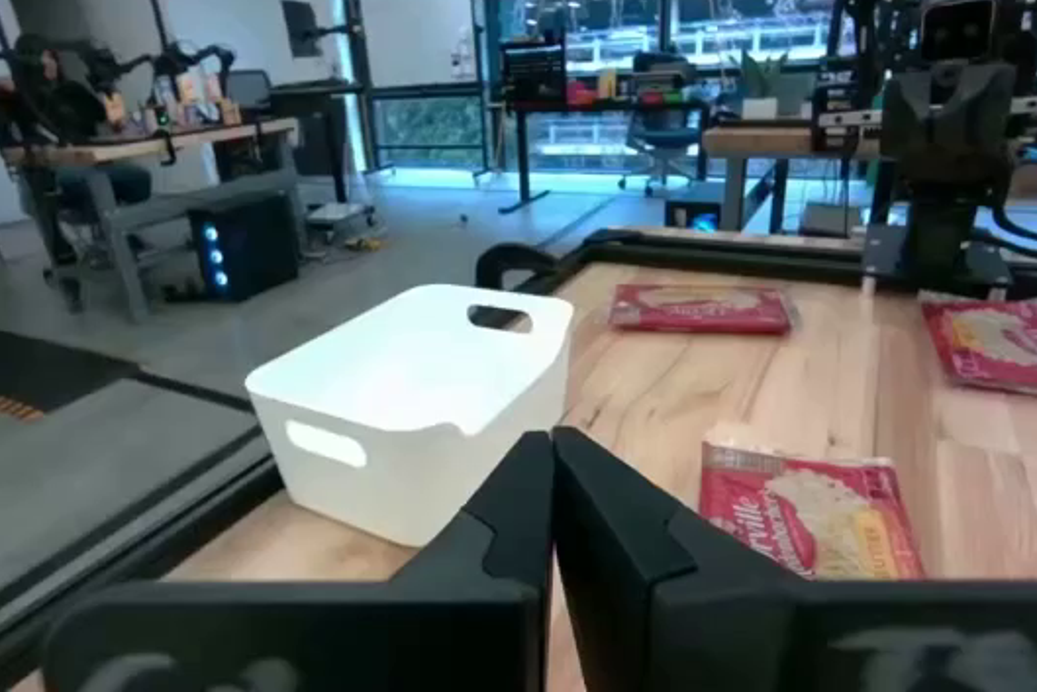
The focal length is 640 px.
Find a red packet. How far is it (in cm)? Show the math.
Location: (681, 308)
Edges: (612, 306), (789, 311)
Size in the image = √((789 - 612)² + (311 - 306)²) = 177 px
Actual size ≈ 16.5 cm
Depth = focal length · actual size / size in the image = 640 · 16.5 / 177 = 59.7 cm
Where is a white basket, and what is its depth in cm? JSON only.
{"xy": [396, 406], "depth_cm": 48.8}
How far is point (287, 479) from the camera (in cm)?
39.4
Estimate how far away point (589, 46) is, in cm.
436.3
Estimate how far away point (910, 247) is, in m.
0.637
